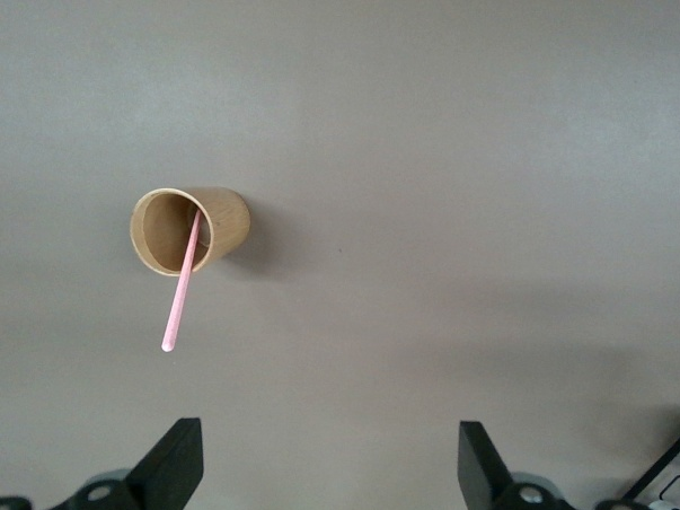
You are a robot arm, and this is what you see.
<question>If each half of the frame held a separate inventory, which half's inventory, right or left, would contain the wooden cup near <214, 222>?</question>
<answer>left</answer>
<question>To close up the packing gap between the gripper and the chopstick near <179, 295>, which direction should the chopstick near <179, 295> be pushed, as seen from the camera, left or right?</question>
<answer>right</answer>
